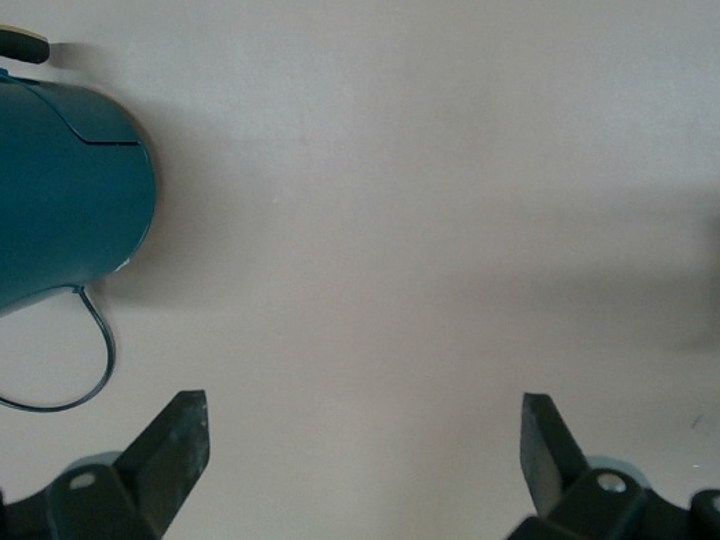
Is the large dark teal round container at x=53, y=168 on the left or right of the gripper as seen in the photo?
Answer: left
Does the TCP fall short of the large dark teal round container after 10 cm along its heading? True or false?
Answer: True
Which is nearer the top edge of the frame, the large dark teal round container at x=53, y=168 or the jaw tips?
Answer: The large dark teal round container at x=53, y=168
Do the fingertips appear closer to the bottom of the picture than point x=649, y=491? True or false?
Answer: False
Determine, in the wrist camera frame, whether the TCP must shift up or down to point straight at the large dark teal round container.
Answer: up
